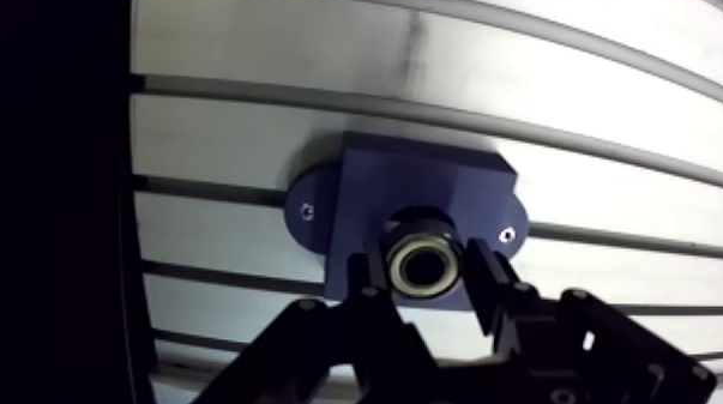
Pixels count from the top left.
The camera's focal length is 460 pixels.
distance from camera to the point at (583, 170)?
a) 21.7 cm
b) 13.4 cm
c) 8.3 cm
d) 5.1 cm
a
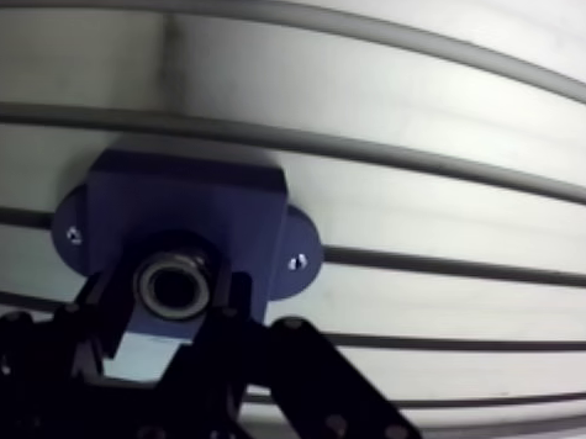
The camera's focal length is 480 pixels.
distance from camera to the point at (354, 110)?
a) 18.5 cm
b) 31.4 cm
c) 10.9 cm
a
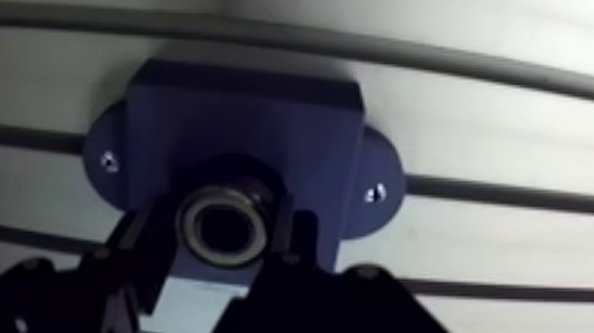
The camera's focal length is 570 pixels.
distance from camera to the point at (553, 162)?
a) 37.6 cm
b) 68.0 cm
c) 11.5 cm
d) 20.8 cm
d
